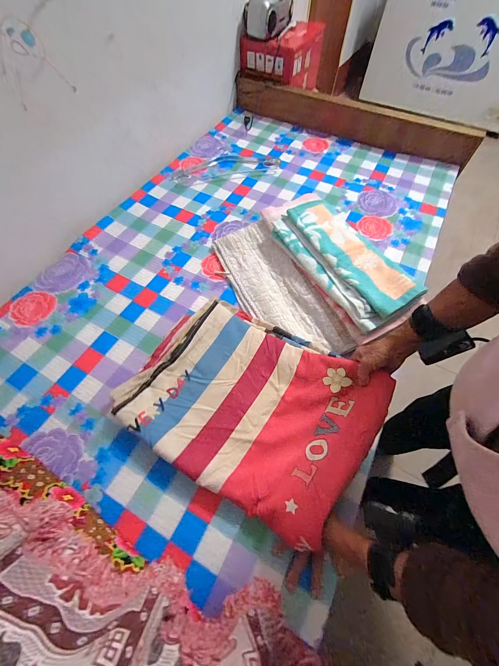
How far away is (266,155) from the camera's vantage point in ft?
3.42

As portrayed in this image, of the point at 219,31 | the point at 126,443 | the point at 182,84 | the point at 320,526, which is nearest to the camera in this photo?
the point at 320,526

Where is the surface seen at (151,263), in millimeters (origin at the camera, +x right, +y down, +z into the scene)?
(-296, -210, 785)

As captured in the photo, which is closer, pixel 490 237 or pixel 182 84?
pixel 182 84

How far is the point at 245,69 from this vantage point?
104.5cm

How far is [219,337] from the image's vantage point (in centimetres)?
63.6

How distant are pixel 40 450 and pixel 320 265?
0.76 meters

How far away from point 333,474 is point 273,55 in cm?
147.1

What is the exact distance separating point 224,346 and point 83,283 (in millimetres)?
469

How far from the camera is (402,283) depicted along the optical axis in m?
0.61

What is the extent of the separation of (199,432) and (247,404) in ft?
0.37

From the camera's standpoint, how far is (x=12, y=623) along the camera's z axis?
0.24m

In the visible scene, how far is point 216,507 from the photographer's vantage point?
0.51 metres

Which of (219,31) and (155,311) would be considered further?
(219,31)

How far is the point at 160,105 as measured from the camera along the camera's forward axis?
1.06 meters

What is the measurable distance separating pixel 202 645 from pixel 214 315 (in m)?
0.54

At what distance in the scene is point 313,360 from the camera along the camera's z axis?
57.7 cm

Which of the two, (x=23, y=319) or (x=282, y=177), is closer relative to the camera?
(x=23, y=319)

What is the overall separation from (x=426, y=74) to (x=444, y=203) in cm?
182.9

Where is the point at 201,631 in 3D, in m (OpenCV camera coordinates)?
(-0.062, 0.382, 0.334)

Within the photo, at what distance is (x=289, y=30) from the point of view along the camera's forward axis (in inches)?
42.09

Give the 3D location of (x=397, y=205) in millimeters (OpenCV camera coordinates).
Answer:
(516, -444, 912)

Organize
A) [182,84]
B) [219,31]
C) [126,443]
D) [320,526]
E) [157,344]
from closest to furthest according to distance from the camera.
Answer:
[320,526], [126,443], [157,344], [219,31], [182,84]
